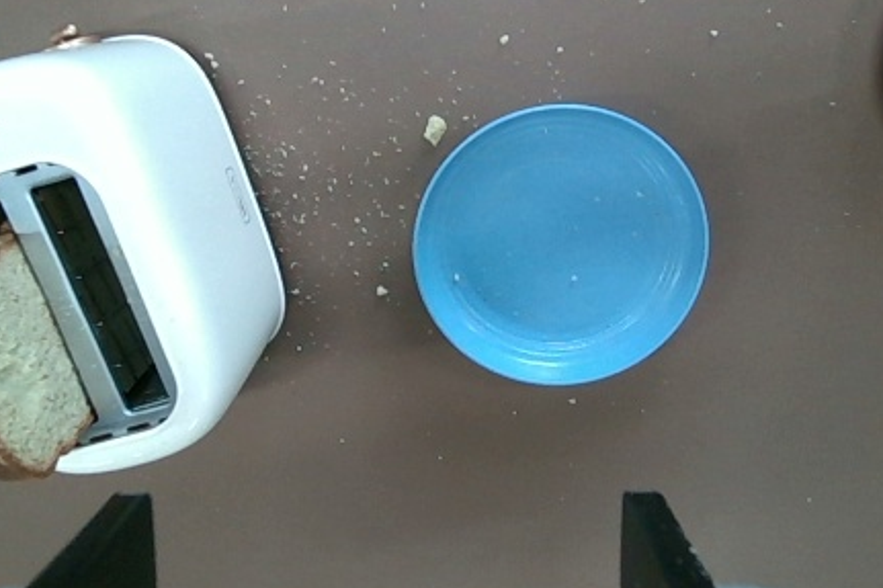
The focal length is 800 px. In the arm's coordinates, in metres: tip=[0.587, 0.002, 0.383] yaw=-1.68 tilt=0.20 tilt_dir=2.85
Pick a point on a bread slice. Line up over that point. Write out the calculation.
Bread slice: pixel (5, 390)
Going straight down, the gripper lands at: (445, 137)
Offset right in the image ~ -0.196 m
Offset up in the image ~ -0.072 m
Image right, in the arm's axes = (cos(yaw), sin(yaw)) = (cos(-1.68), sin(-1.68)) = (-0.109, -0.994)
Image up, in the arm's axes = (-sin(yaw), cos(yaw)) = (0.994, -0.109)
Move = offset right * image right + offset up * image up = -0.196 * (-0.109, -0.994) + (-0.072) * (0.994, -0.109) = (-0.050, 0.203) m
Goal = tip + move = (0.587, 0.002) + (-0.050, 0.203) = (0.537, 0.205) m
Distance to move = sqrt((-0.050)**2 + 0.203**2) = 0.209 m
Lined up before moving (within 0.02 m)? 0.209 >= 0.02, so no
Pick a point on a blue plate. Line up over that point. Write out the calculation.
Blue plate: pixel (560, 253)
Going straight down, the gripper lands at: (445, 137)
Offset right in the image ~ 0.078 m
Offset up in the image ~ -0.082 m
Image right, in the arm's axes = (cos(yaw), sin(yaw)) = (cos(-1.68), sin(-1.68)) = (-0.109, -0.994)
Image up, in the arm's axes = (-sin(yaw), cos(yaw)) = (0.994, -0.109)
Move = offset right * image right + offset up * image up = 0.078 * (-0.109, -0.994) + (-0.082) * (0.994, -0.109) = (-0.090, -0.069) m
Goal = tip + move = (0.587, 0.002) + (-0.090, -0.069) = (0.497, -0.067) m
Distance to move = sqrt((-0.090)**2 + (-0.069)**2) = 0.113 m
Lined up before moving (within 0.02 m)? 0.113 >= 0.02, so no
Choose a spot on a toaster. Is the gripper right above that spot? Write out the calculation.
Toaster: pixel (91, 148)
Going straight down, the gripper lands at: (445, 137)
Offset right in the image ~ -0.165 m
Offset up in the image ~ 0.029 m
Image right, in the arm's axes = (cos(yaw), sin(yaw)) = (cos(-1.68), sin(-1.68)) = (-0.109, -0.994)
Image up, in the arm's axes = (-sin(yaw), cos(yaw)) = (0.994, -0.109)
Move = offset right * image right + offset up * image up = -0.165 * (-0.109, -0.994) + 0.029 * (0.994, -0.109) = (0.047, 0.161) m
Goal = tip + move = (0.587, 0.002) + (0.047, 0.161) = (0.634, 0.163) m
Distance to move = sqrt(0.047**2 + 0.161**2) = 0.168 m
Lined up (within 0.02 m)? 0.168 >= 0.02, so no
